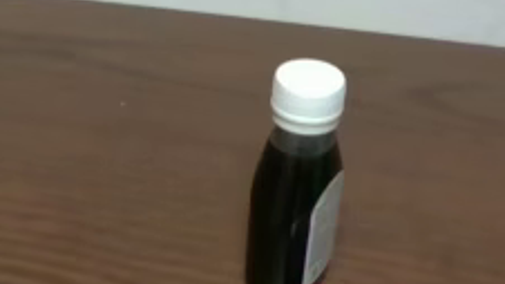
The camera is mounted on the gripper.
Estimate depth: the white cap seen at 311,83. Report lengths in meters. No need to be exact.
0.29 m

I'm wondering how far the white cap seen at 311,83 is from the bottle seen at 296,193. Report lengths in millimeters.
49 mm

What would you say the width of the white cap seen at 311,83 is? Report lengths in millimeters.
28 mm

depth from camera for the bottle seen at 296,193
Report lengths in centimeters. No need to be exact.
31 cm

